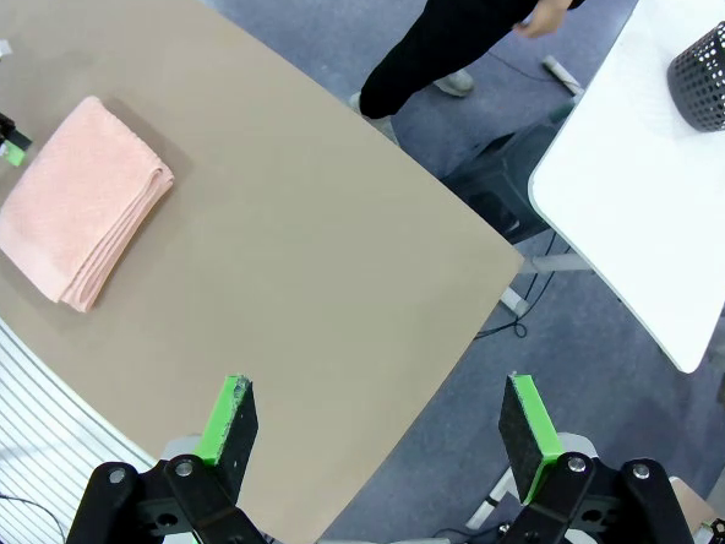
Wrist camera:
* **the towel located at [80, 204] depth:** 20.3 inches
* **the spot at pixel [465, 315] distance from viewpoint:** 26.5 inches
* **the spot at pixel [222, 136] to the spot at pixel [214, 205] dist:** 4.1 inches
